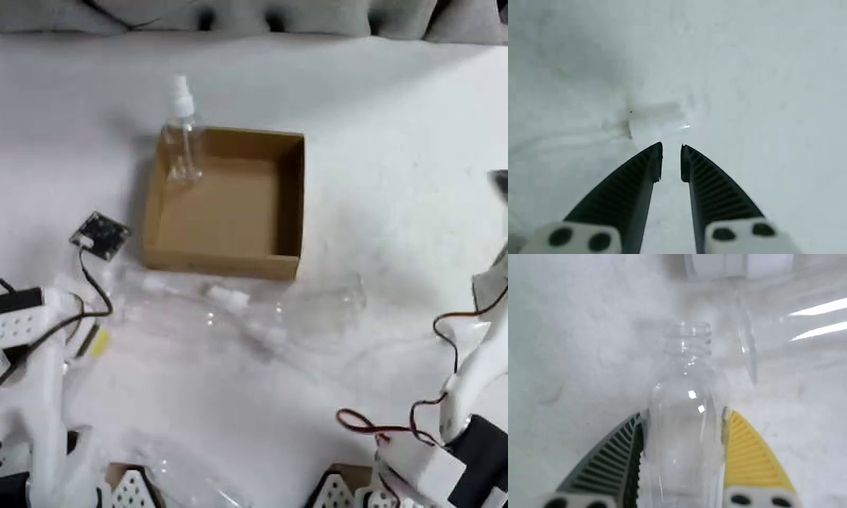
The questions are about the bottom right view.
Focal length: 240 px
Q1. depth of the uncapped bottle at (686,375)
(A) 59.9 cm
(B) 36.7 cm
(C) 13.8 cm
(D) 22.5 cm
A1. (C) 13.8 cm

